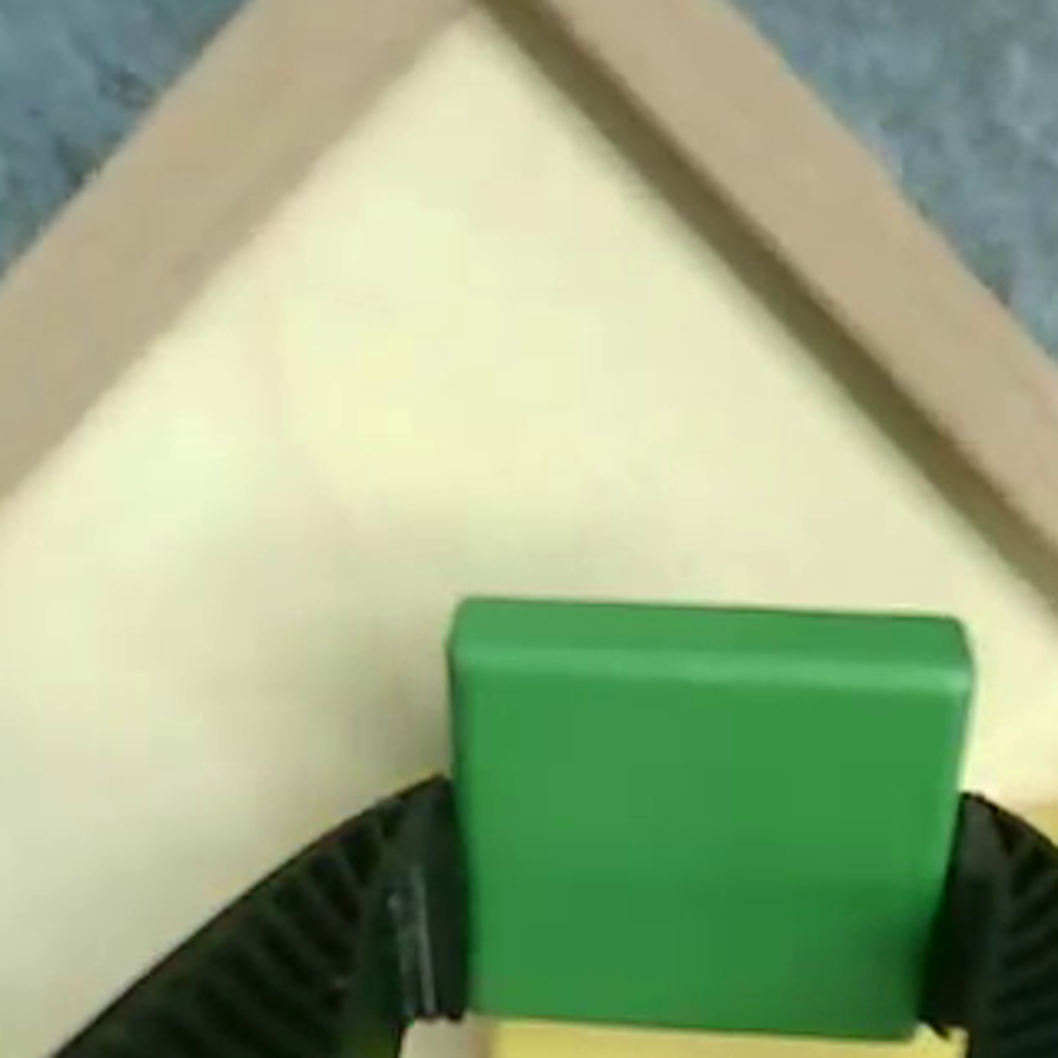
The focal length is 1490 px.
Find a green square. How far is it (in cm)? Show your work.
Pixel: (701, 791)
Endpoints: (459, 811), (953, 828)
Size in the image = sqrt((953 - 459)**2 + (828 - 811)**2) = 494 px
Actual size ~ 3.6 cm
Distance from the camera = focal length * actual size / size in the image = 1490 * 3.6 / 494 = 10.9 cm
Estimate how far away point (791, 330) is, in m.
0.12
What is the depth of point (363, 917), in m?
0.10
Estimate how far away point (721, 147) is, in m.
0.11
